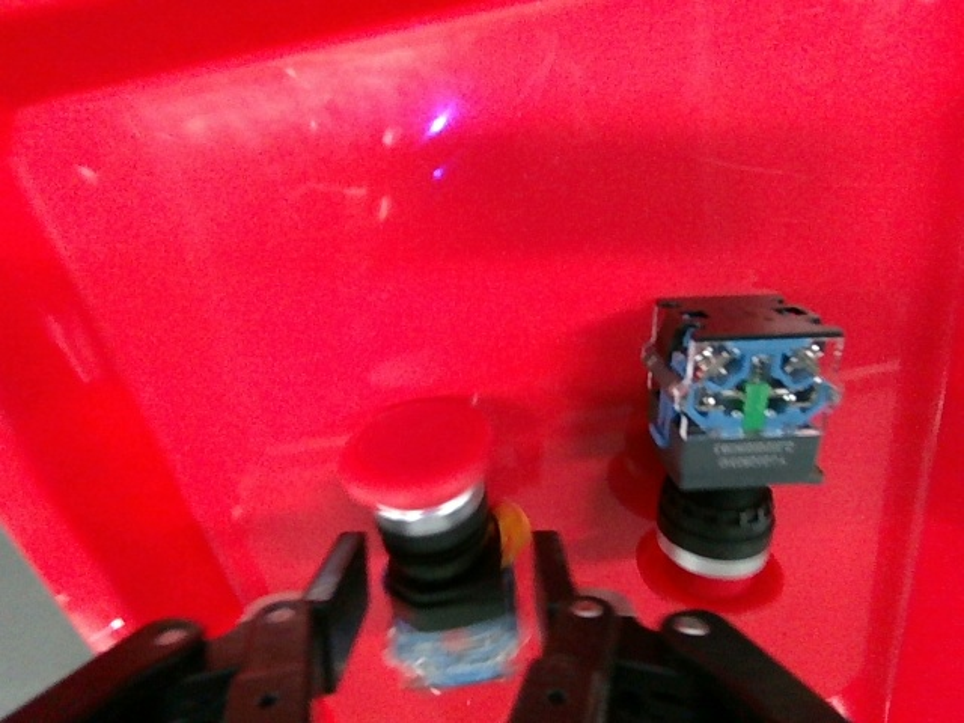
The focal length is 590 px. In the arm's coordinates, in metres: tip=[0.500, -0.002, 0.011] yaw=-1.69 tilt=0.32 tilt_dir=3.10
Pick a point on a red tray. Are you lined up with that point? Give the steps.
Red tray: at (226, 302)
Spot straight below the gripper: (450, 588)
Gap right in the image ≈ -0.053 m
Gap up in the image ≈ 0.080 m
Image right, in the arm's axes = (cos(yaw), sin(yaw)) = (cos(-1.69), sin(-1.69)) = (-0.119, -0.993)
Image up, in the arm's axes = (-sin(yaw), cos(yaw)) = (0.993, -0.119)
Move = gap right · image right + gap up · image up = -0.053 · (-0.119, -0.993) + 0.080 · (0.993, -0.119) = (0.086, 0.043) m
Target = tip + move = (0.500, -0.002) + (0.086, 0.043) = (0.586, 0.041) m
Distance to move = √(0.086² + 0.043²) = 0.096 m
Lined up (within 0.02 m)? 0.096 ≥ 0.02, so no
